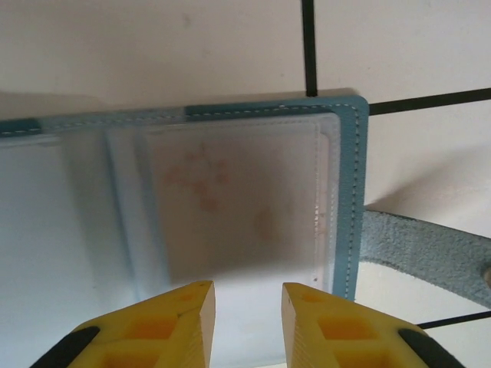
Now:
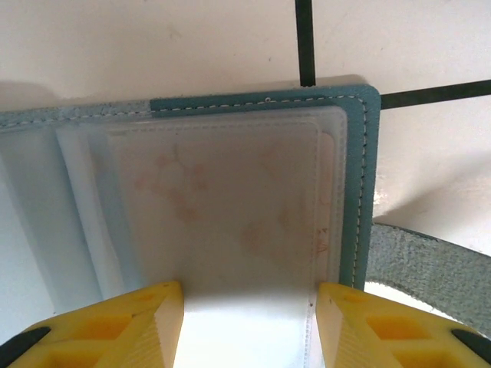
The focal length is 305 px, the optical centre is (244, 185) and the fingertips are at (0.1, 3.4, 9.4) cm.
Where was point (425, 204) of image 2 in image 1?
[406, 193]
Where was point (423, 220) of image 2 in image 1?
[405, 205]
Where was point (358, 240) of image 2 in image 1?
[353, 223]
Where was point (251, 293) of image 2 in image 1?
[266, 270]
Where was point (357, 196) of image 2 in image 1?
[351, 186]
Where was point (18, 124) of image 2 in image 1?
[73, 125]
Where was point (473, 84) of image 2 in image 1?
[438, 97]
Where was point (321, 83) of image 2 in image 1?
[322, 94]
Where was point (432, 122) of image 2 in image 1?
[407, 126]
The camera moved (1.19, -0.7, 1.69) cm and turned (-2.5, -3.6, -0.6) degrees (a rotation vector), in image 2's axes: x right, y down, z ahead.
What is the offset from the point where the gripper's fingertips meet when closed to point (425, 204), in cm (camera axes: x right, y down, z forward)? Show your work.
Same point in image 1: (406, 193)
Lens distortion: small
With the camera's turn undone = (406, 193) rotated by (2.5, 3.6, 0.6) degrees = (431, 182)
Parallax in y = 182 - 204 = -22 px
Pixels from centre = 182 - 185 = -3 px
Depth = (focal length * move down - pixels from centre * move ahead) / parallax = (305 * (-0.7) - (-3) * 1.69) / (-22) = (-213.5 - (-5.07)) / (-22) = -208.43 / (-22) = 9.5 cm
Right of the camera = (x - centre x) * depth / focal length = (425 - 244) * 9.5 / 305 = 5.6 cm
Down from the camera = (y - centre y) * depth / focal length = (204 - 185) * 9.5 / 305 = 0.6 cm
Offset = (right, down, depth) - fingertips = (5.6, 0.6, 9.5) - (0.1, 3.4, 9.4) = (5.5, -2.8, 0.1) cm
Between the fingers? no
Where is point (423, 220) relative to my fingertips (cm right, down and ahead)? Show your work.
Same point in image 1: (405, 205)
Lens distortion: small
With the camera's turn undone = (405, 205) rotated by (2.5, 3.6, 0.6) degrees = (430, 194)
Parallax in y = 194 - 220 = -26 px
Pixels from centre = 194 - 185 = 9 px
Depth = (focal length * move down - pixels from centre * move ahead) / parallax = (305 * (-0.7) - 9 * 1.69) / (-26) = (-213.5 - 15.21) / (-26) = -228.71 / (-26) = 8.8 cm
Right of the camera = (x - centre x) * depth / focal length = (423 - 244) * 8.8 / 305 = 5.2 cm
Down from the camera = (y - centre y) * depth / focal length = (220 - 185) * 8.8 / 305 = 1.0 cm
Offset = (right, down, depth) - fingertips = (5.2, 1.0, 8.8) - (0.1, 3.4, 9.4) = (5.1, -2.4, -0.6) cm
Between the fingers? no
